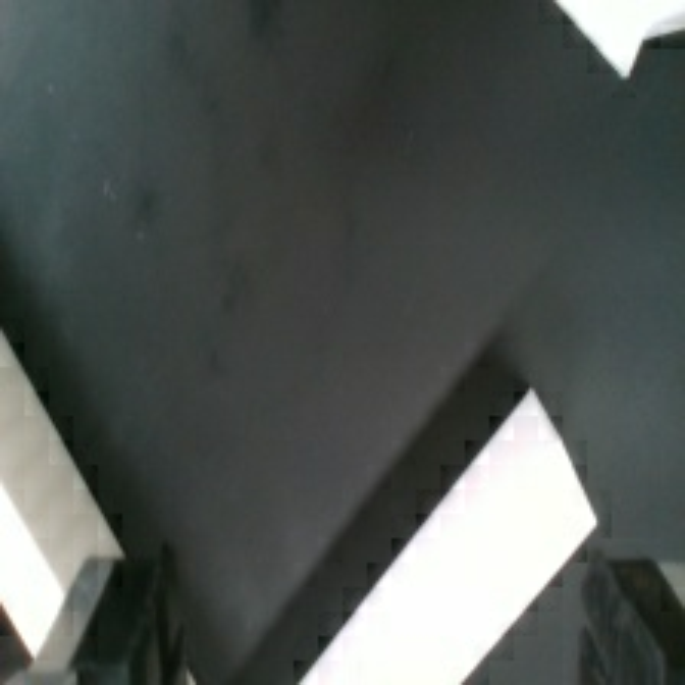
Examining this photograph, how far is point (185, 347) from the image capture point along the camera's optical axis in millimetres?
187

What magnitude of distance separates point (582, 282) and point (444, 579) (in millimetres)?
78

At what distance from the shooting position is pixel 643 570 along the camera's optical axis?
0.260 feet

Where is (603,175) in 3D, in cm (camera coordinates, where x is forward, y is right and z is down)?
(16.9, 9.0, -3.2)

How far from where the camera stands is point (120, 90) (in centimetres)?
17.6

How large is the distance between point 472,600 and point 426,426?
0.039 meters

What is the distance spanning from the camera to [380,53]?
16.9 centimetres

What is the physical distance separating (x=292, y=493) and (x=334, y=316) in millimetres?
44

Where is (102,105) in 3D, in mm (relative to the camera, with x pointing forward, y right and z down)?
(177, -89, -48)

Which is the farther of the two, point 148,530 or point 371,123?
point 148,530

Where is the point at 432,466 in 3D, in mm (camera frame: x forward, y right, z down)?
(187, 33, 28)

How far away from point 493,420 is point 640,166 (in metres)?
0.070

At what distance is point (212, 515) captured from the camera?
19.6cm

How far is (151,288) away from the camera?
0.609 ft

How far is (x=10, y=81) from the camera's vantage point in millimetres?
178

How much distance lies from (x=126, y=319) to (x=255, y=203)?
0.189 ft

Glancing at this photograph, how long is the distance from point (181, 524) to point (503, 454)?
0.417ft

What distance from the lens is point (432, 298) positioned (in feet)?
0.586

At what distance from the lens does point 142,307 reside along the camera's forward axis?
187 mm
